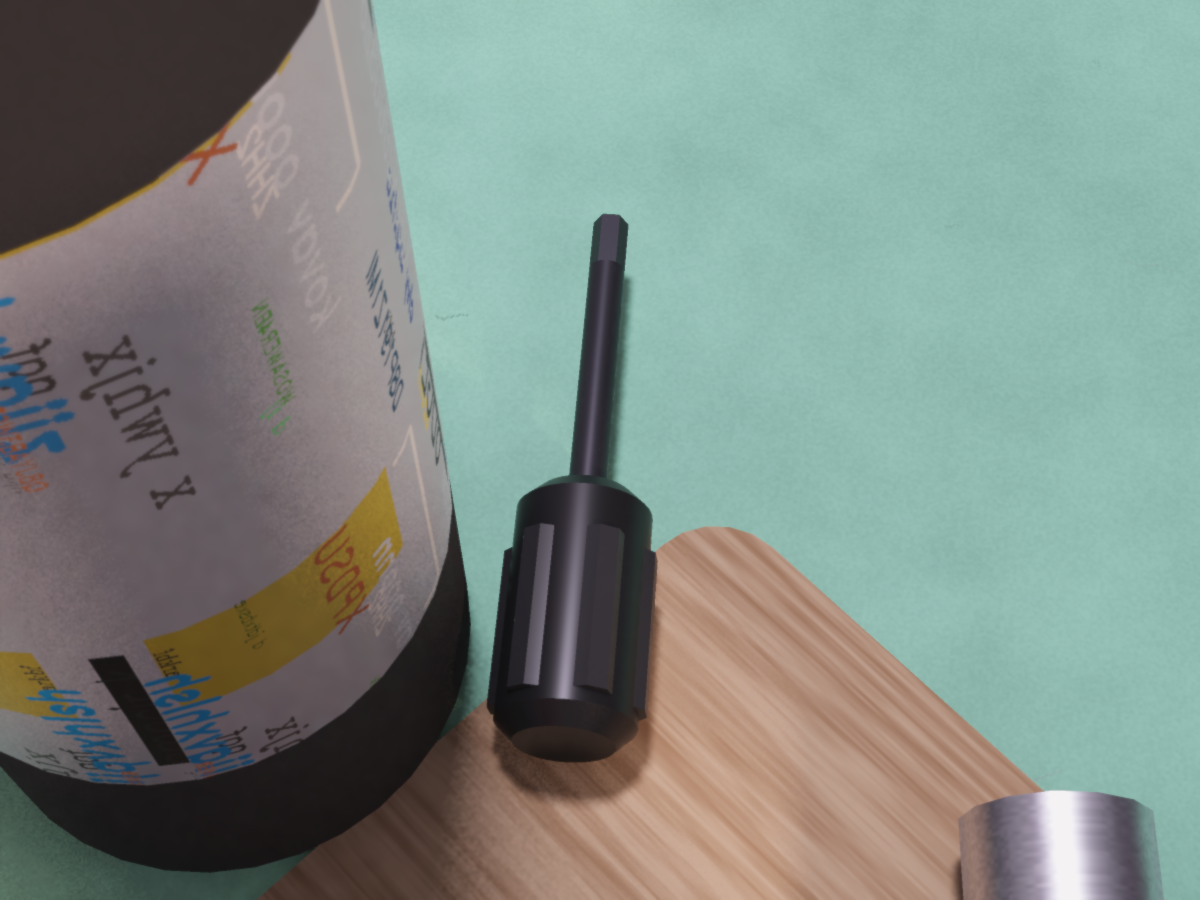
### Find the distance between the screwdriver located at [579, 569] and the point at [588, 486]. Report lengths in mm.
14 mm

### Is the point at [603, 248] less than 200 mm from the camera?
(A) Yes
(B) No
B

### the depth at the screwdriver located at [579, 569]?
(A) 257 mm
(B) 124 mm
A

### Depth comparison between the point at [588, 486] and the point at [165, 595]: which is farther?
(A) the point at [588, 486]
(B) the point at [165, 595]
A

